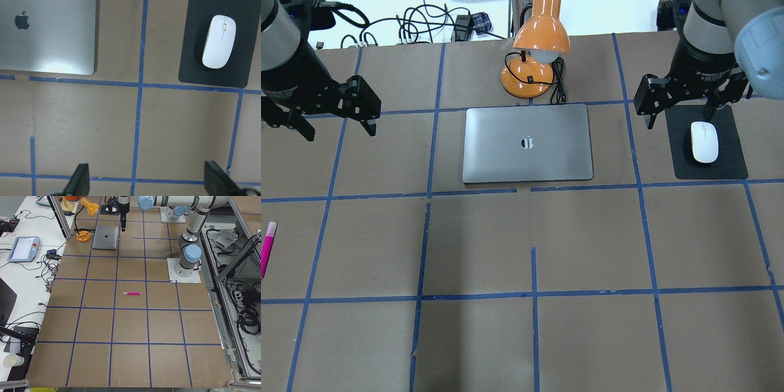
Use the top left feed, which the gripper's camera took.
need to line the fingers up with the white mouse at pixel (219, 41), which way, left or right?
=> right
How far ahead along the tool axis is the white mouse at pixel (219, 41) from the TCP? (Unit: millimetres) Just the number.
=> 258
